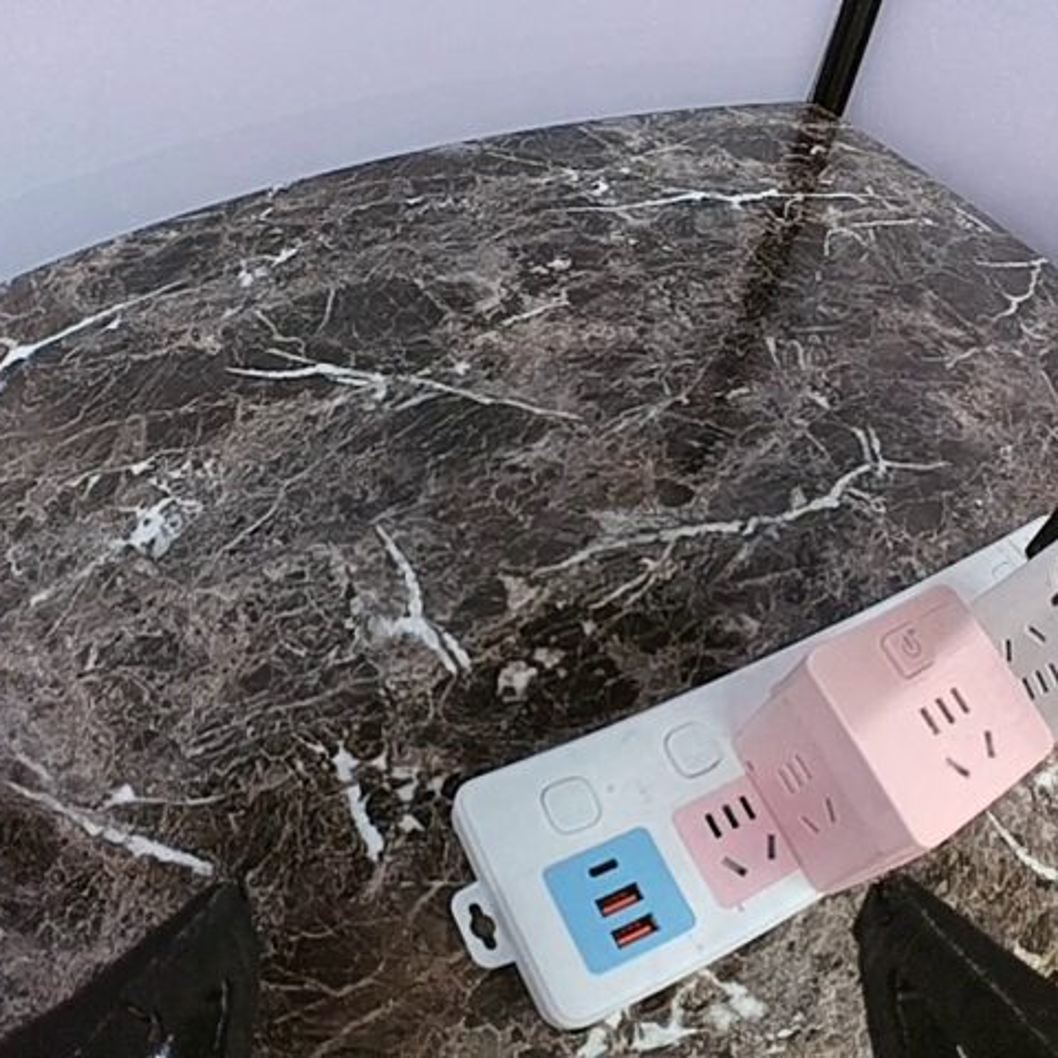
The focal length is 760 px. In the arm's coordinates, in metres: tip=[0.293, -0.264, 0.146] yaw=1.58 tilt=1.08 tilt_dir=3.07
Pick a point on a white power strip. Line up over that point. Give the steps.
White power strip: at (585, 810)
Going straight down, the gripper lands at: (501, 987)
Error right in the picture ≈ 0.020 m
Error up in the picture ≈ 0.050 m
Picture right, in the arm's axes = (cos(yaw), sin(yaw)) = (cos(1.58), sin(1.58)) = (-0.009, 1.000)
Picture up, in the arm's axes = (-sin(yaw), cos(yaw)) = (-1.000, -0.009)
Move = error right × picture right + error up × picture up = 0.020 × (-0.009, 1.000) + 0.050 × (-1.000, -0.009) = (-0.050, 0.020) m
Target = tip + move = (0.293, -0.264) + (-0.050, 0.020) = (0.243, -0.244) m
Length of the move = √((-0.050)² + 0.020²) = 0.054 m
Lined up before moving (within 0.02 m)? 0.054 ≥ 0.02, so no
